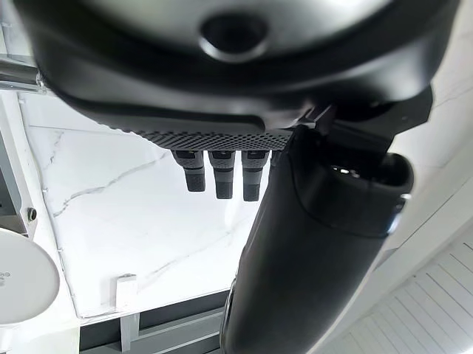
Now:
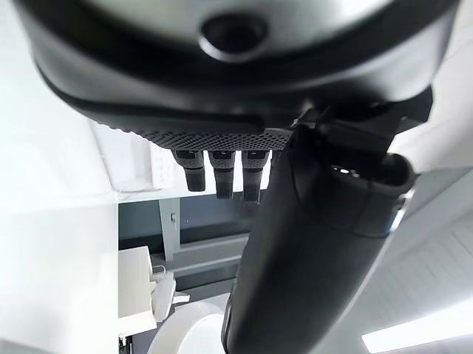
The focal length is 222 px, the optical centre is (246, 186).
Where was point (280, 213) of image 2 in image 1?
on the gripper
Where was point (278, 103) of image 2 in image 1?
on the gripper
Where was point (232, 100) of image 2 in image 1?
on the gripper
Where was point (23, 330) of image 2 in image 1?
out of view
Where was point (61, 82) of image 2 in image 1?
on the gripper
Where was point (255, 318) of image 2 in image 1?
on the gripper
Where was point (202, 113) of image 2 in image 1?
on the gripper
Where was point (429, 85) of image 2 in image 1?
on the gripper
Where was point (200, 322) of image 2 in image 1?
out of view
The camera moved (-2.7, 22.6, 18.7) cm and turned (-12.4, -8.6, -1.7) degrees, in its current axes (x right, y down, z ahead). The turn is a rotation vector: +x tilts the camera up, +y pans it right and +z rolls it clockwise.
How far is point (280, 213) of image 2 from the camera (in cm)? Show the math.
In image 1: it moves with the camera, so can't triangulate
Depth by eye: about 7.3 cm
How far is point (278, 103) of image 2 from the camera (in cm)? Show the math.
In image 1: it moves with the camera, so can't triangulate
Depth by eye: about 6.1 cm
